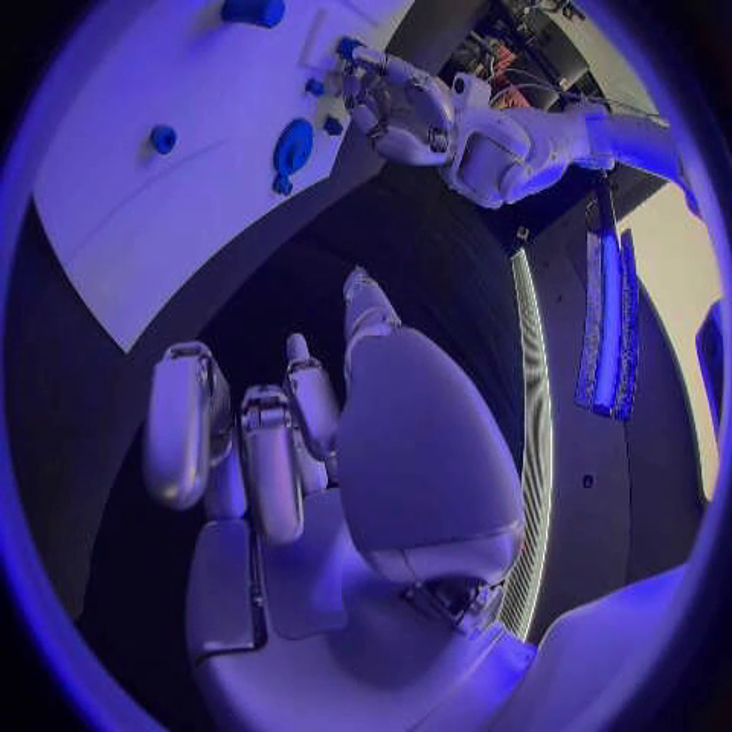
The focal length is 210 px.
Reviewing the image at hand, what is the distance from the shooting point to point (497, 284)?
1.525 m

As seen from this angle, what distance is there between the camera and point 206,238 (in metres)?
0.165

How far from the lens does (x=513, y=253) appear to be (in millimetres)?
2057

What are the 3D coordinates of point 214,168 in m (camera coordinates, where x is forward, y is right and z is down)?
(0.118, -0.127, -0.137)

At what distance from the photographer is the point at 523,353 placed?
139.4cm

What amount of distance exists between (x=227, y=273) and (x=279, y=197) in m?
0.117

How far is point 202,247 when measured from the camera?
166 millimetres

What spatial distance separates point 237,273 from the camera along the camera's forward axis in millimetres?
276

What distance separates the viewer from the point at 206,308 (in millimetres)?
242

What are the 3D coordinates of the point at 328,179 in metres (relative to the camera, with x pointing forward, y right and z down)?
(0.353, -0.068, -0.308)

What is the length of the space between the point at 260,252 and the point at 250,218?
94 mm

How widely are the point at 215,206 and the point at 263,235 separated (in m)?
0.142

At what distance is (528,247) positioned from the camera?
191.6 cm

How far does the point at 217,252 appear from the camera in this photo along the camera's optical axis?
0.201 meters

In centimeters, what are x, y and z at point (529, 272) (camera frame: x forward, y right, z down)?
(173.5, 187.8, -83.7)
